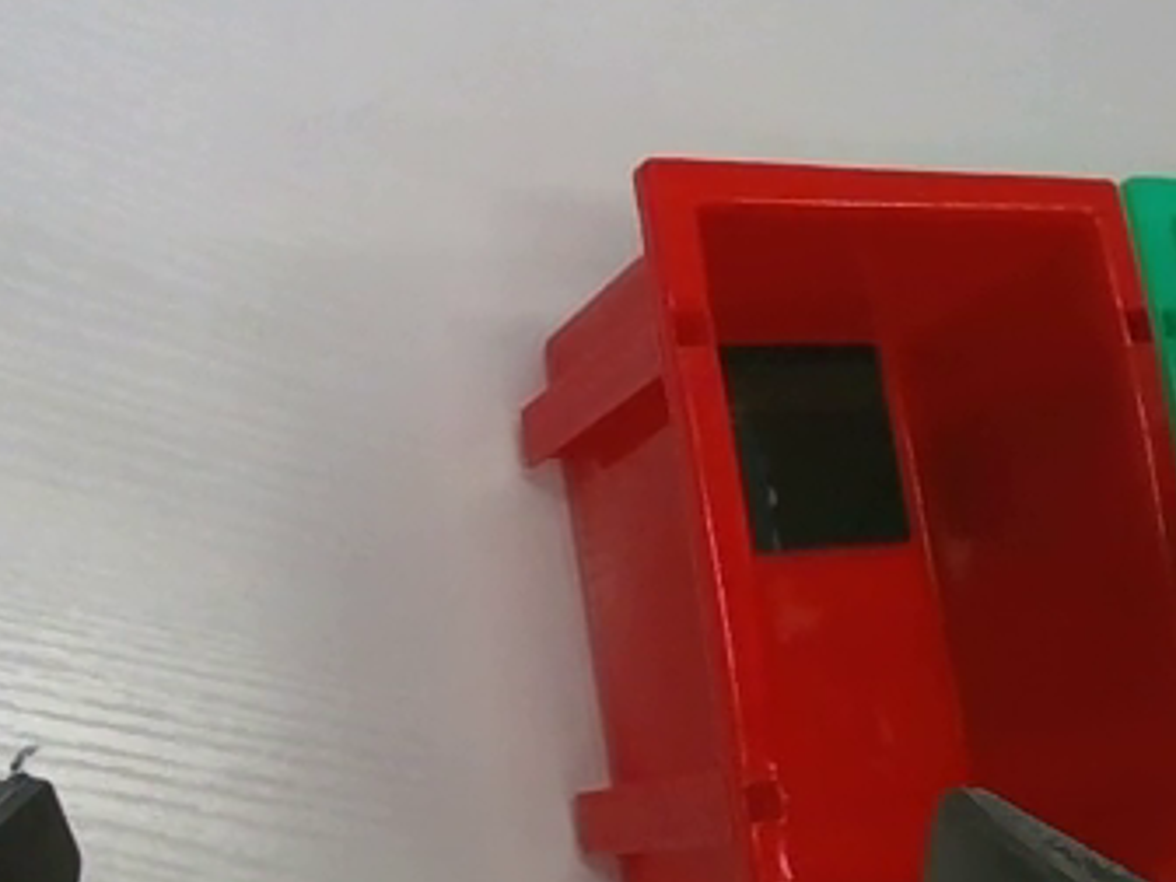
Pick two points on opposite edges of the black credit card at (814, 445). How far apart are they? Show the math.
Actual size ≈ 5.2 cm
Endpoints: (797, 349), (834, 548)
Size in the image = √((834 − 797)² + (548 − 349)²) = 202 px
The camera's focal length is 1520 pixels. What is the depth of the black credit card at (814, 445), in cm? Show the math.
Distance = focal length × actual size ÷ size in the image = 1520 × 5.2 ÷ 202 = 39.1 cm
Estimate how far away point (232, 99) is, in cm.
34.2
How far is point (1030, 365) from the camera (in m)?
0.35
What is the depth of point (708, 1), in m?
0.40
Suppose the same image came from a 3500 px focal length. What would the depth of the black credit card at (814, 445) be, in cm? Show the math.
Distance = focal length × actual size ÷ size in the image = 3500 × 5.2 ÷ 202 = 90.1 cm
